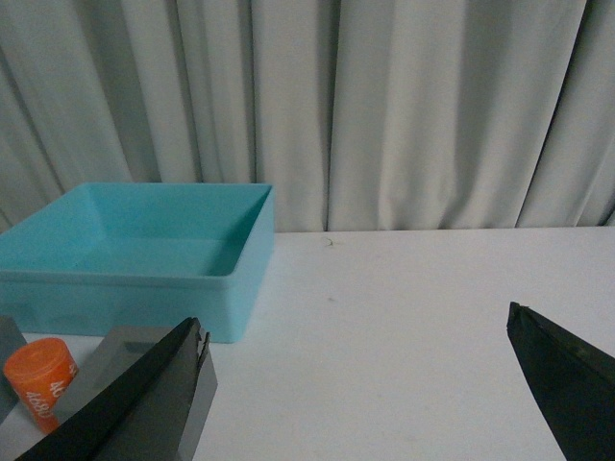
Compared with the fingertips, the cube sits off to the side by 7.2 in to the left.
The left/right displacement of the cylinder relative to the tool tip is 9.2 in to the left.
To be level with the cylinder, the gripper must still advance 5.5 in.
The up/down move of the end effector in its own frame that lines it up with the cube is 7.3 in down.
